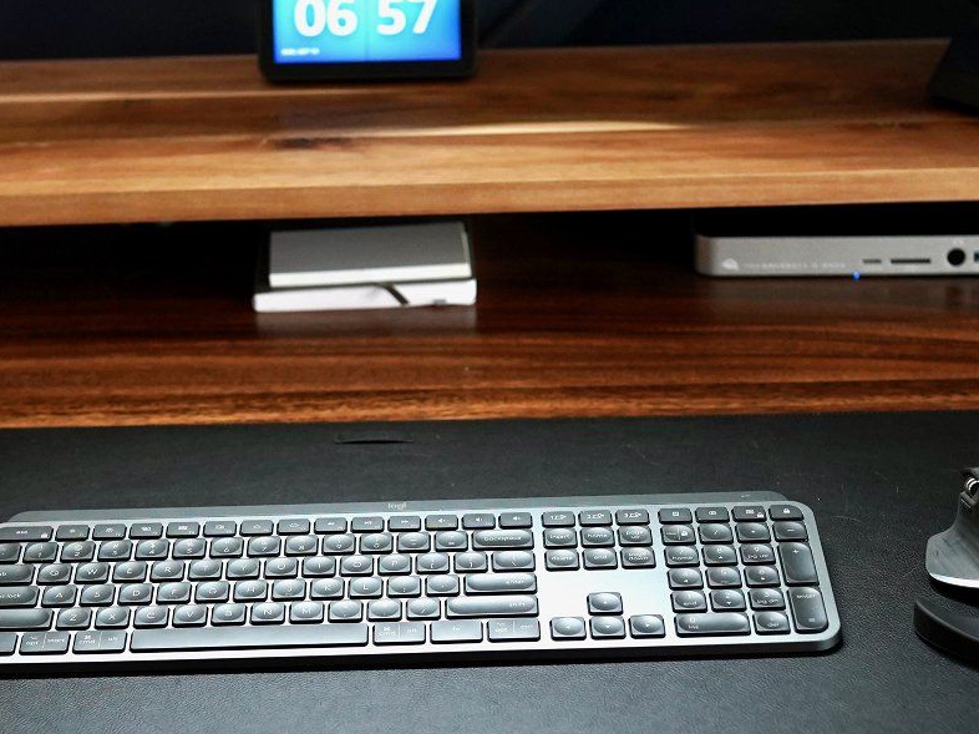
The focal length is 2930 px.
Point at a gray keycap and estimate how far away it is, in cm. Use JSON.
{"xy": [248, 637], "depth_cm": 144.8}
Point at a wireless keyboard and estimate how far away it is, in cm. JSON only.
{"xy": [400, 582], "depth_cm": 147.9}
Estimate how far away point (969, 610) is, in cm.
145.7
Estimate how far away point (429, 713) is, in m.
1.402
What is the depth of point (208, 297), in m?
1.872
